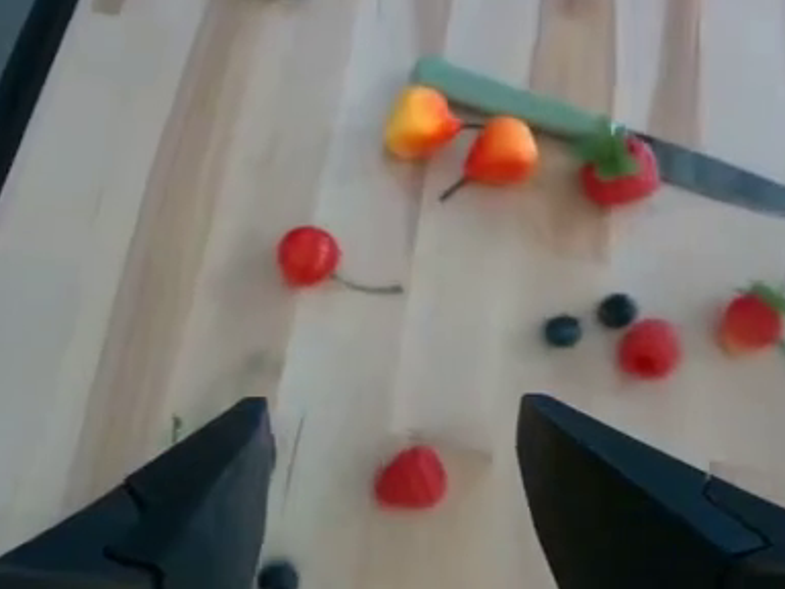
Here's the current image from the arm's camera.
offset from gripper axis to the red berry: Right 1.4 cm, then down 8.7 cm
the red berry approach depth from the jaw tips: 11.7 cm
